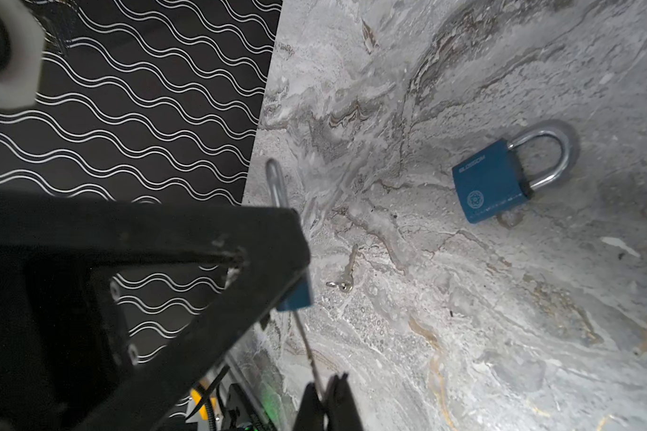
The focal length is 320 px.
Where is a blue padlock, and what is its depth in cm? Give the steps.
Pixel: (495, 187)
Opposite edges: (504, 139), (529, 198)
Span in pixels = sqrt((529 - 504)**2 + (198 - 139)**2) = 64 px
Actual span ~ 3.5 cm
Distance = focal length * actual span / span in pixels = 320 * 3.5 / 64 = 17.5 cm
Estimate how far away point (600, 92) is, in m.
0.159
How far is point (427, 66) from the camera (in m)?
0.259
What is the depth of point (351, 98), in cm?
34.1
